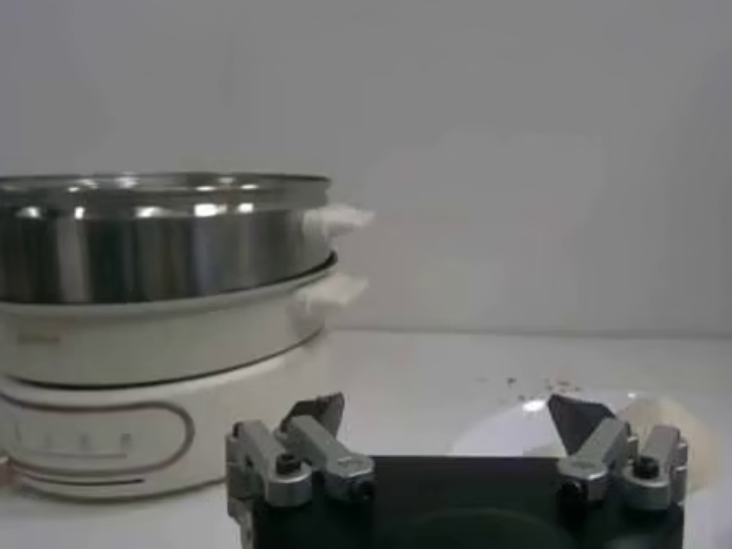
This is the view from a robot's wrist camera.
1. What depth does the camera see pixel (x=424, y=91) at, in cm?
That's 64.8 cm.
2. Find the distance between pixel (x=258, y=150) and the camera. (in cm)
Depth: 71.3 cm.
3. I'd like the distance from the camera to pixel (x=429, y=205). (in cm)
Approximately 66.6 cm.
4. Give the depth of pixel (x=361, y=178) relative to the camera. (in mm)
It's roughly 683 mm from the lens.
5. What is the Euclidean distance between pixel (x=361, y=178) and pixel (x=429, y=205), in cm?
~9.2 cm
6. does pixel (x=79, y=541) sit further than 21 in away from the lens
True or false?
false
